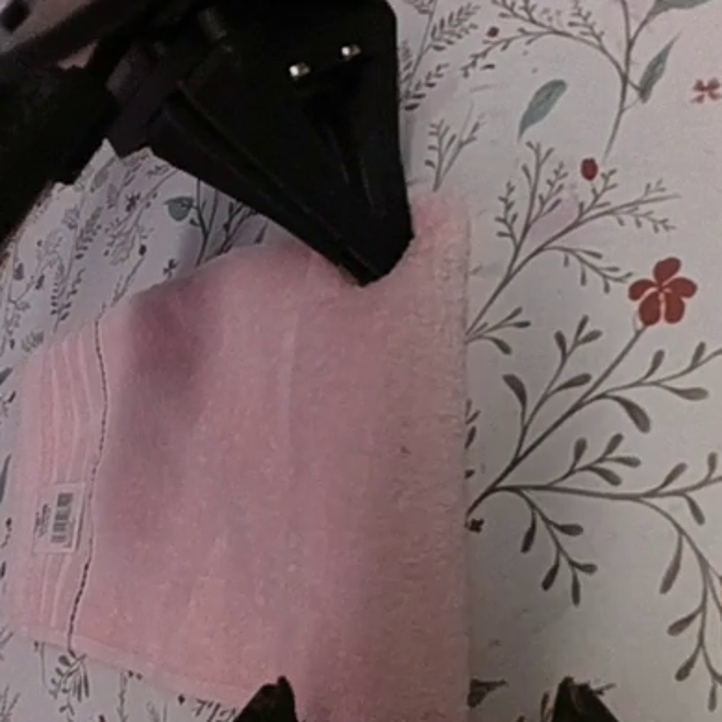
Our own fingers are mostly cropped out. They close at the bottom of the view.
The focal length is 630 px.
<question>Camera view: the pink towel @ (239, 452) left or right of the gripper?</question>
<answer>left</answer>
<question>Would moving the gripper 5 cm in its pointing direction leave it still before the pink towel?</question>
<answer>Yes</answer>
